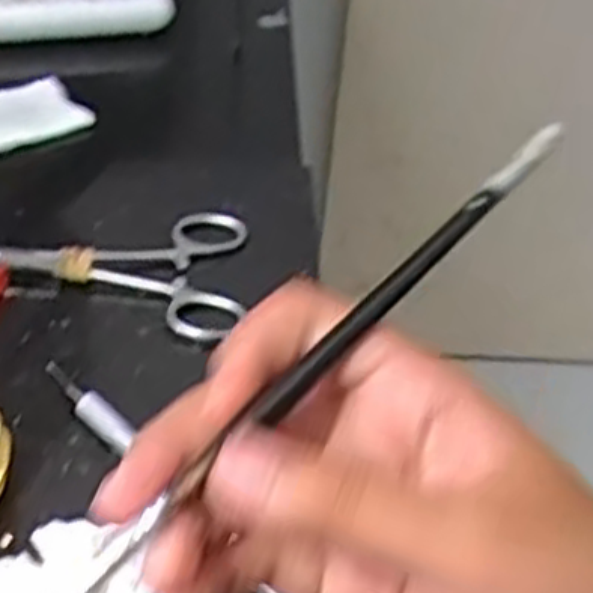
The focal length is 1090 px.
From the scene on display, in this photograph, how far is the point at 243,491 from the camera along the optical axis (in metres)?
0.224

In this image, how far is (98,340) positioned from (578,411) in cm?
136.5

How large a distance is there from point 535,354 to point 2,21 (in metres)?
1.204

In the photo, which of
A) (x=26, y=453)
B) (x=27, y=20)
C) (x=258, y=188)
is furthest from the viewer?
(x=27, y=20)

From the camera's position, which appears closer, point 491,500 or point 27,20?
point 491,500

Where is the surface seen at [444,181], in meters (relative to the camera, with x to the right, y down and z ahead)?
(0.178, -0.139, 1.322)

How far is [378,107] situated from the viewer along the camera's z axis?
1307mm

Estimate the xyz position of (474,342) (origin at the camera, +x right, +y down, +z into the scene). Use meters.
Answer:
(0.263, 0.068, 1.613)

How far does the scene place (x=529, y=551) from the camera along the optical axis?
0.224m

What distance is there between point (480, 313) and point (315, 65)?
0.512 metres

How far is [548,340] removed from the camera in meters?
1.674

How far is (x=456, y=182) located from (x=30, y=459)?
102.5 centimetres

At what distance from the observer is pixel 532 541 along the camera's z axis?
0.225 m

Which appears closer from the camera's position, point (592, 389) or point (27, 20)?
point (27, 20)

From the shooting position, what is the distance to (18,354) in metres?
0.372

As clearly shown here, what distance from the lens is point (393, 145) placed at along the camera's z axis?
1.342m

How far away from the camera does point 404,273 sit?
0.253m

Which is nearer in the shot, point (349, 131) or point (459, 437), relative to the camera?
point (459, 437)

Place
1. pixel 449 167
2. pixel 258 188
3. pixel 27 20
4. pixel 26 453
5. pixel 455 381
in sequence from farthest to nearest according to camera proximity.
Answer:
pixel 449 167 → pixel 27 20 → pixel 258 188 → pixel 26 453 → pixel 455 381

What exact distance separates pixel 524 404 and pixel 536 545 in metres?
1.460

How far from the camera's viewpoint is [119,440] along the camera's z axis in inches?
13.28

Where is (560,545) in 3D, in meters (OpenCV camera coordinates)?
(0.055, 0.052, 0.227)
